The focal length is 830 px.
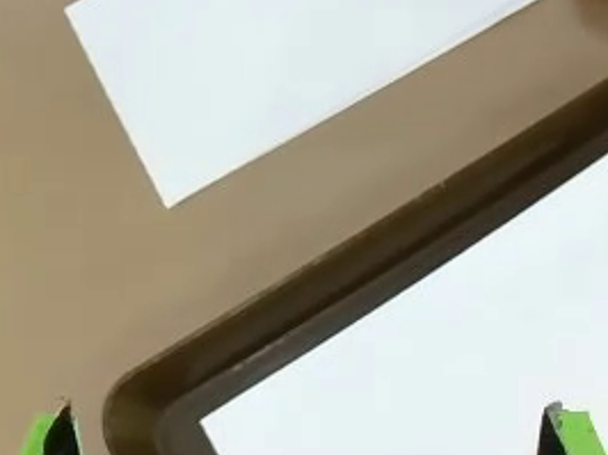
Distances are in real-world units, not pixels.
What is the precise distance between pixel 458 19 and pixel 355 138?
11.6 cm

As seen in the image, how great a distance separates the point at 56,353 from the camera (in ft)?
1.606

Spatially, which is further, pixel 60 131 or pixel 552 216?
pixel 60 131

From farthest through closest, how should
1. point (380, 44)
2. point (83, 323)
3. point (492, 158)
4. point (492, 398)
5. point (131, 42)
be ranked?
point (131, 42), point (380, 44), point (83, 323), point (492, 158), point (492, 398)

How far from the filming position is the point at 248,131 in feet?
1.751

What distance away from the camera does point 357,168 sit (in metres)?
0.508

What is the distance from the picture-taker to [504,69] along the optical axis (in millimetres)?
521

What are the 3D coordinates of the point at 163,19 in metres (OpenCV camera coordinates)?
(-0.104, -0.153, 0.589)

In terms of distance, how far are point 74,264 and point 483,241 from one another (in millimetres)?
254

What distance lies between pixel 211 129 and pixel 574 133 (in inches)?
9.17

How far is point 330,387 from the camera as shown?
446 mm

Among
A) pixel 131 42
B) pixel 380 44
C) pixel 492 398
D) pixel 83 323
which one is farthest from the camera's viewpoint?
pixel 131 42

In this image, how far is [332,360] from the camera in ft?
1.485

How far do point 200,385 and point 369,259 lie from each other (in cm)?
11.9

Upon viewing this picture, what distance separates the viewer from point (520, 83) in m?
0.514

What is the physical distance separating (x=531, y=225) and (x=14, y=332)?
1.063 ft

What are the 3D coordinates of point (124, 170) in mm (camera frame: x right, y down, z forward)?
(-119, -37, 538)

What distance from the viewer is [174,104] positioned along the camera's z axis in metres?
0.554

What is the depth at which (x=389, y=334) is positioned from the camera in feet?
1.486

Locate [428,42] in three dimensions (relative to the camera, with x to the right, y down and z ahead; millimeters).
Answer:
(84, -124, 540)

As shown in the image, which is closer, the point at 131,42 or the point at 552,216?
the point at 552,216

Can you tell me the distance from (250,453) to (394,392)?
0.279ft

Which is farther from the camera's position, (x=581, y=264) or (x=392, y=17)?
(x=392, y=17)
